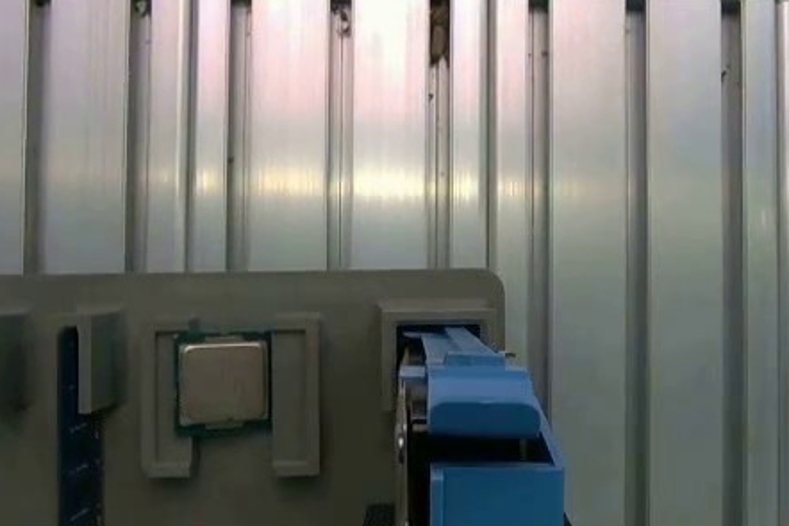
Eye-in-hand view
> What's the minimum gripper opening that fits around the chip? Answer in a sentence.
Width-wise, the chip comes in at 3.3 cm.
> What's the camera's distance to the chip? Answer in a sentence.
The chip is at a depth of 26.2 cm.
